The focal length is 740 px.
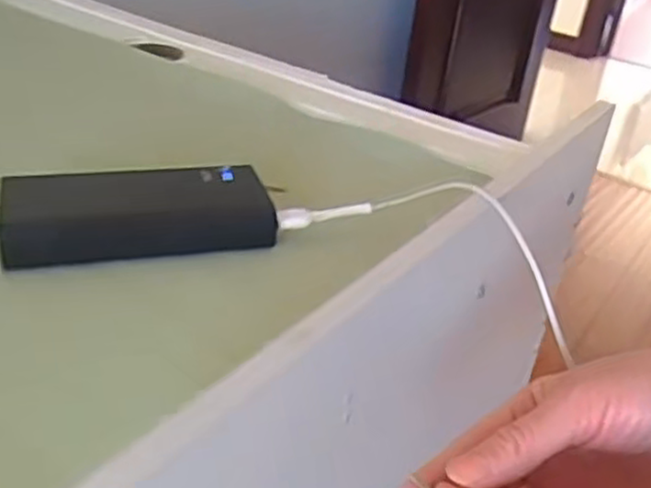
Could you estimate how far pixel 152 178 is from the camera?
42.1 cm

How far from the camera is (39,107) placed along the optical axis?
0.604 meters

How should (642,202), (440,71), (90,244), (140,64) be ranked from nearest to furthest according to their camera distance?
(90,244), (140,64), (440,71), (642,202)

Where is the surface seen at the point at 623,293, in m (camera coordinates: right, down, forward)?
(0.746, 0.123, 1.831)

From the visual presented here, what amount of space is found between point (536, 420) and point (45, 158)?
47.1 cm

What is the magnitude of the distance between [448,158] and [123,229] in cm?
27.0

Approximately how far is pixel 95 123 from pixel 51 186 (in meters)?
0.224

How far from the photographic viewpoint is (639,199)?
2184 millimetres

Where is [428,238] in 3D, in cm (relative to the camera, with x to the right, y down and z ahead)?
(4.7, -0.2, 33.3)

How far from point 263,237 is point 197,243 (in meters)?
0.037

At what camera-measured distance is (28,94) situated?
0.601 meters

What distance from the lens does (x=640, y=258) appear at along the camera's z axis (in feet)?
6.393

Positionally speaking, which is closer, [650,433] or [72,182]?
[650,433]

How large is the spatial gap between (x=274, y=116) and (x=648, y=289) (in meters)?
1.523

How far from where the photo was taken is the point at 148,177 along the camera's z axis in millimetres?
420

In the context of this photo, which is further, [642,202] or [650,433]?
[642,202]

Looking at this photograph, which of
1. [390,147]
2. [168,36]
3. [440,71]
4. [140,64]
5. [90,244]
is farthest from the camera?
[440,71]

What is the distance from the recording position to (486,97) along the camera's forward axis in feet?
7.034

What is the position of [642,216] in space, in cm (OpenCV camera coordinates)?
(90.4, -7.7, 208.7)

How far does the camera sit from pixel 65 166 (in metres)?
0.611

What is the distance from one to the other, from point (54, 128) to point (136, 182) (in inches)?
9.01

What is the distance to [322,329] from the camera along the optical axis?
268 millimetres
